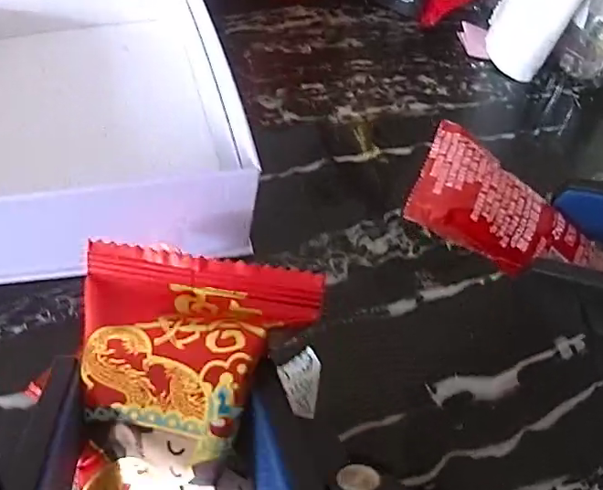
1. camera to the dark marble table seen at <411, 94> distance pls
Around 403 millimetres.
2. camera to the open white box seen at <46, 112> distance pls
Around 325 millimetres.
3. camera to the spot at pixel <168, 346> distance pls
Around 101 millimetres.
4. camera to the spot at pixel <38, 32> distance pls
Around 376 millimetres.
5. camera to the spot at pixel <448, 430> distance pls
Around 253 millimetres.
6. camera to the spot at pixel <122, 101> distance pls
Around 342 millimetres.
